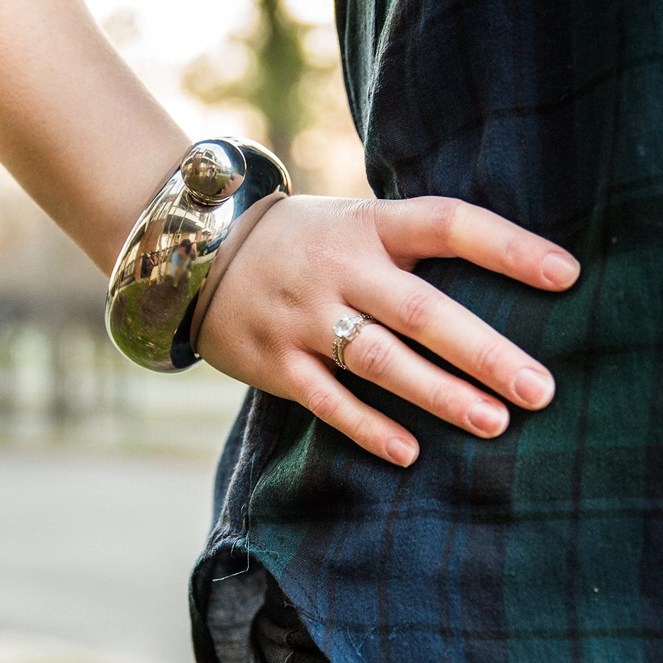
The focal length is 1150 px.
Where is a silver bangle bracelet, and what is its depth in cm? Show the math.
Location: (187, 249)
Edge pixels: (127, 356), (249, 142)
Size in the image = √((249 - 127)² + (356 - 142)²) = 246 px
Real size ≈ 7.8 cm
Distance from the camera = focal length × real size / size in the image = 1150 × 7.8 / 246 = 36.5 cm
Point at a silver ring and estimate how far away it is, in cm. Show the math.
Location: (347, 335)
Edge pixels: (333, 359), (361, 313)
Size in the image = √((361 - 333)² + (359 - 313)²) = 54 px
Real size ≈ 1.6 cm
Distance from the camera = focal length × real size / size in the image = 1150 × 1.6 / 54 = 34.1 cm
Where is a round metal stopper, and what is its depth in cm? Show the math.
Location: (213, 171)
Edge pixels: (191, 196), (235, 146)
Size in the image = √((235 - 191)² + (196 - 146)²) = 67 px
Real size ≈ 2.1 cm
Distance from the camera = focal length × real size / size in the image = 1150 × 2.1 / 67 = 36.0 cm
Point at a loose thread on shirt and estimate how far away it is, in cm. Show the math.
Location: (245, 526)
Edge pixels: (233, 577), (254, 452)
Size in the image = √((254 - 233)² + (577 - 452)²) = 127 px
Real size ≈ 4.0 cm
Distance from the camera = focal length × real size / size in the image = 1150 × 4.0 / 127 = 36.2 cm
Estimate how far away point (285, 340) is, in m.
0.36
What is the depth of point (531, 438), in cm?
31.1
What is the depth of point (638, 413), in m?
0.30
